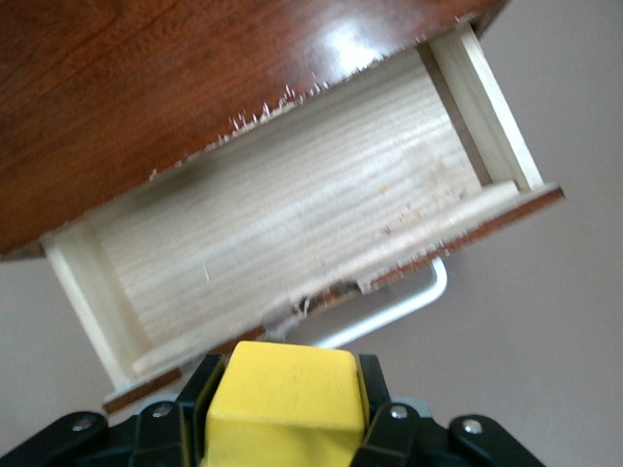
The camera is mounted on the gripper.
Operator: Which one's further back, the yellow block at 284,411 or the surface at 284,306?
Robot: The surface at 284,306
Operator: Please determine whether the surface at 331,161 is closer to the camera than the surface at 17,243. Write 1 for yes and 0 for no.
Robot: 0
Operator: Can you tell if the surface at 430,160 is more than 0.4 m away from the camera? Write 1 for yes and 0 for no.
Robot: 0
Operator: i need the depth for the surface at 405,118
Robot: 0.310 m
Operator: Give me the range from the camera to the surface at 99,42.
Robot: 0.233 m
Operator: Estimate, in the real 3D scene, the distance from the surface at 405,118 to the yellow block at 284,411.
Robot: 0.251 m
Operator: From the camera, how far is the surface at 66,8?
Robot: 0.234 m
